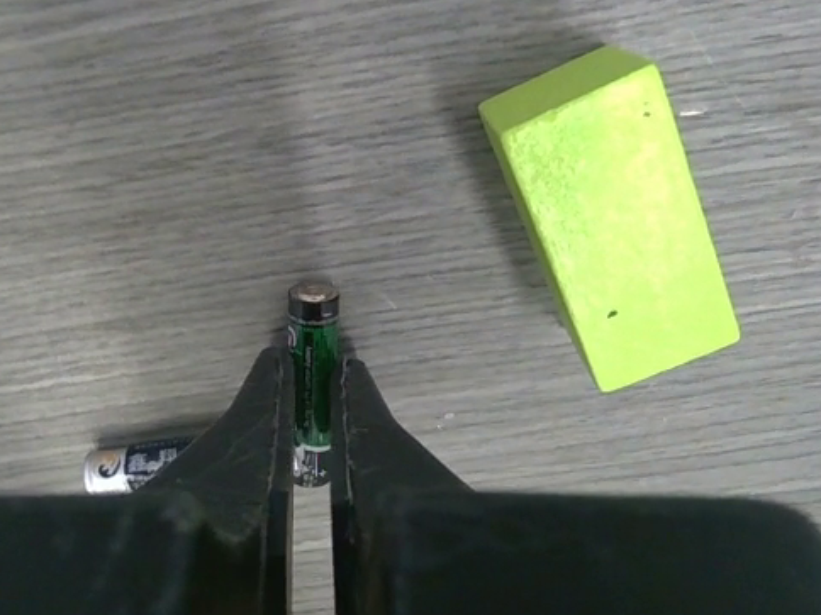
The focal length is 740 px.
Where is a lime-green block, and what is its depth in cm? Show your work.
Location: (579, 126)
Endpoints: (536, 248), (692, 185)
Span in the image = √((692 - 536)² + (248 - 185)²) = 168 px
Real span ≈ 2.5 cm
Distance = focal length · real span / span in the image = 740 · 2.5 / 168 = 11.0 cm
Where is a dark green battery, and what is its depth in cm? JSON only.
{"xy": [309, 295], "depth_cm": 14.1}
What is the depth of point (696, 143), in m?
0.133
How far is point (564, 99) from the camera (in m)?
0.109
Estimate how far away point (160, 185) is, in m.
0.138
